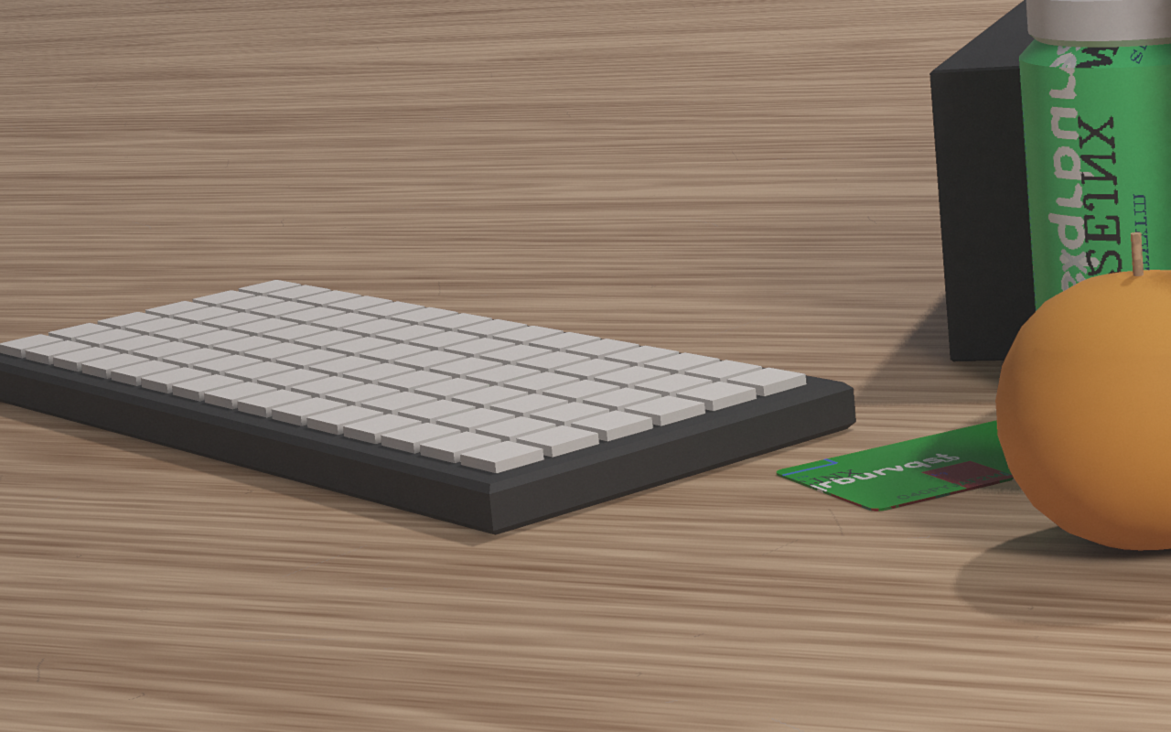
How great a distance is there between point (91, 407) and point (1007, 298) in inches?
11.34

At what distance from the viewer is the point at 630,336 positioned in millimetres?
1053

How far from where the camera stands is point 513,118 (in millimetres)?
1577

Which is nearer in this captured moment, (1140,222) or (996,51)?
(1140,222)

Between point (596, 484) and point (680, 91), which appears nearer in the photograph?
point (596, 484)

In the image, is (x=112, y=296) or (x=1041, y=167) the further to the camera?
(x=112, y=296)

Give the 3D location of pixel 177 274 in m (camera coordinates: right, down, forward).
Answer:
(-0.161, -0.036, 1.246)

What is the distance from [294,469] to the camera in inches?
35.49

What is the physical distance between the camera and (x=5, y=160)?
1.604 metres

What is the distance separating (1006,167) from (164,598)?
11.93 inches

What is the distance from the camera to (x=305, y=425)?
91.1cm

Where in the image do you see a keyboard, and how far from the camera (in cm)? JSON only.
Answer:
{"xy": [416, 401], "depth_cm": 91.5}

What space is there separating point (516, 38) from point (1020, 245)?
978 mm

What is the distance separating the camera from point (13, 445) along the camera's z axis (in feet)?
3.230

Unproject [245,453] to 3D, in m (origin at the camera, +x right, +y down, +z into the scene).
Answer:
(-0.099, 0.026, 0.921)

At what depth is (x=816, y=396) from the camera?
2.929 ft

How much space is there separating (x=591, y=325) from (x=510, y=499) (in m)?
0.253

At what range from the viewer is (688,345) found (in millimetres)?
1031
